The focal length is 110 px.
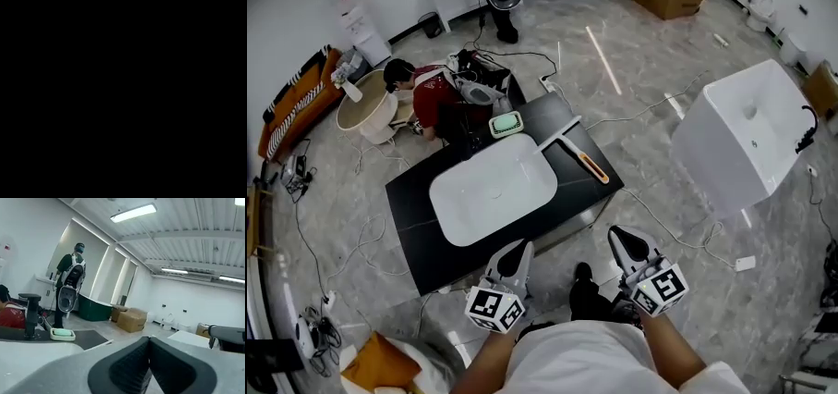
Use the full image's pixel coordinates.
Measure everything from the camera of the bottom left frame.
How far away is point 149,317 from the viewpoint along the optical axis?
16.404 ft

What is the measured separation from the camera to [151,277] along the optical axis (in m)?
5.298

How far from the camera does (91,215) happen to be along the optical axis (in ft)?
8.641

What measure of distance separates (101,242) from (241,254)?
14.389 feet

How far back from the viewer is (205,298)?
3725mm

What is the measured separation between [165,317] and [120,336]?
9.750 feet

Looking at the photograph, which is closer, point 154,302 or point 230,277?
point 230,277

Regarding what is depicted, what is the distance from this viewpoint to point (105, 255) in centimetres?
373.1

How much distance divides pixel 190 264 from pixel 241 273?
1865 millimetres

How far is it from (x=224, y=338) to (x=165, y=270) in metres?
4.639

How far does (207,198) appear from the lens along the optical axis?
928 mm

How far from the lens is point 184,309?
429.5 cm

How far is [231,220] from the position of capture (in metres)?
0.995

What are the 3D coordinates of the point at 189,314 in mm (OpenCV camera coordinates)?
(2943, 891, 4132)

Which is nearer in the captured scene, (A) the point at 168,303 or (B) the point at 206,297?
(B) the point at 206,297

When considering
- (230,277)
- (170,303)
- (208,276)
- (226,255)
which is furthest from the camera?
(170,303)

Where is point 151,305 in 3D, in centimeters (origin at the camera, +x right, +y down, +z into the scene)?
(150.7, 49.2, 534.7)
